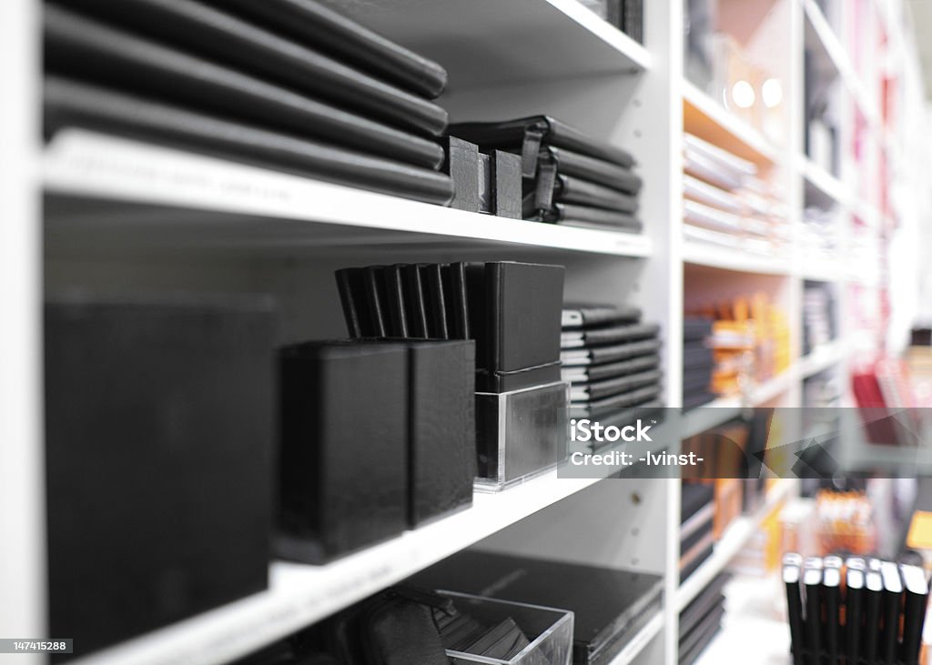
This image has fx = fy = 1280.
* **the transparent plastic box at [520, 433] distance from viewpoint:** 41 inches
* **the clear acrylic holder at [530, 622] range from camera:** 45 inches
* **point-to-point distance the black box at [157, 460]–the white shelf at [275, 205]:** 7 inches
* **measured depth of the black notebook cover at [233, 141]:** 29 inches
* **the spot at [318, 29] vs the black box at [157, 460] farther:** the spot at [318, 29]
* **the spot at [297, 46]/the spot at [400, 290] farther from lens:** the spot at [400, 290]
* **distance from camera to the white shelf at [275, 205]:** 30 inches
